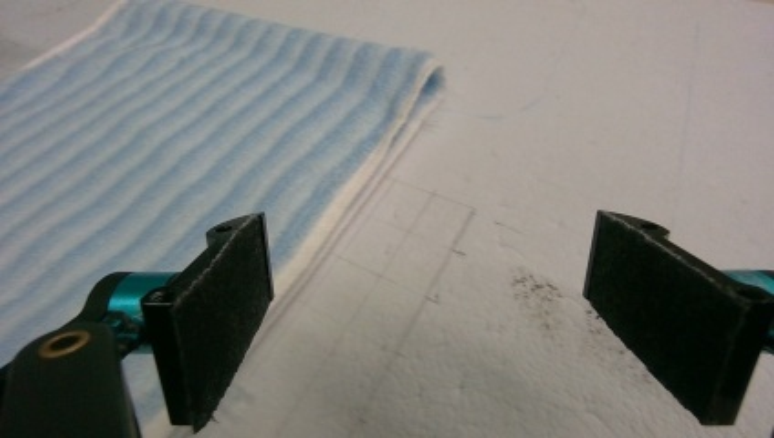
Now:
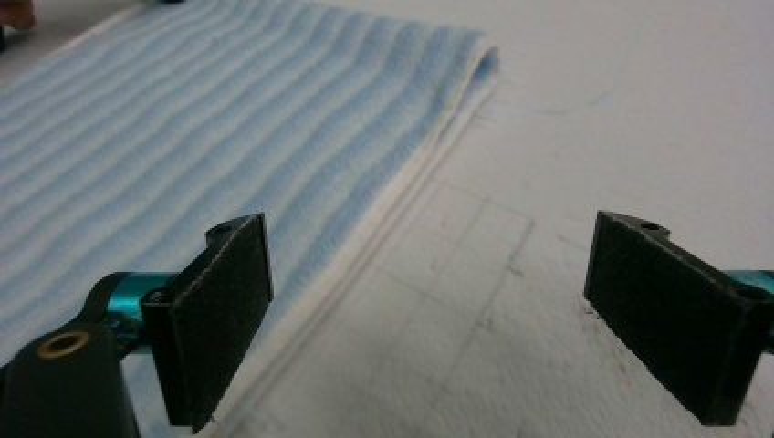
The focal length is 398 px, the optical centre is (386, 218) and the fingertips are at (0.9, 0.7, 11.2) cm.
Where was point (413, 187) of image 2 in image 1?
[369, 185]
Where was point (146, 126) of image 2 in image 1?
[117, 139]
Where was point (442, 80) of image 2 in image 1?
[395, 94]
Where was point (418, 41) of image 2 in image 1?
[374, 60]
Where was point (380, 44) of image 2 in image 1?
[339, 62]
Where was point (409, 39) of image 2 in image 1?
[366, 58]
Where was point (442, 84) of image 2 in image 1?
[395, 97]
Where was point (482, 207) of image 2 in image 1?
[429, 199]
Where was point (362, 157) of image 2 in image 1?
[322, 162]
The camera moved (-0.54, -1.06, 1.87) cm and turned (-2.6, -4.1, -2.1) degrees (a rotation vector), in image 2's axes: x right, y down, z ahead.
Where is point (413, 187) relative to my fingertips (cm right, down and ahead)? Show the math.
Same point in image 1: (369, 185)
Lens distortion: small
With the camera's turn undone = (369, 185) rotated by (2.6, 4.1, 2.1) degrees = (399, 167)
Shift in y = 167 - 187 = -20 px
Pixels from centre = 167 - 218 = -51 px
Depth = (focal length × move down - pixels from centre × move ahead) / shift = (398 × (-1.06) - (-51) × 1.87) / (-20) = (-421.88 - (-95.37)) / (-20) = -326.51 / (-20) = 16.3 cm
Right of the camera = (x - centre x) × depth / focal length = (413 - 386) × 16.3 / 398 = 1.1 cm
Down from the camera = (y - centre y) × depth / focal length = (187 - 218) × 16.3 / 398 = -1.3 cm
From the fingertips = (right, down, depth) - fingertips = (1.1, -1.3, 16.3) - (0.9, 0.7, 11.2) = (0.2, -2.0, 5.1) cm
Would closing now pinch that exact spot? no
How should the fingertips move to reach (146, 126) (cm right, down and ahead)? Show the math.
Same point in image 1: (117, 139)
Lens distortion: small, but the shift is too small to rely on once the turn is undone
Depth by eye ≈ 21.1 cm
Right of the camera = (x - centre x) × depth / focal length = (146 - 386) × 21.1 / 398 = -12.7 cm
Down from the camera = (y - centre y) × depth / focal length = (126 - 218) × 21.1 / 398 = -4.9 cm
From the fingertips = (right, down, depth) - fingertips = (-12.7, -4.9, 21.1) - (0.9, 0.7, 11.2) = (-13.6, -5.6, 9.9) cm
Would closing now pinch that exact spot? no
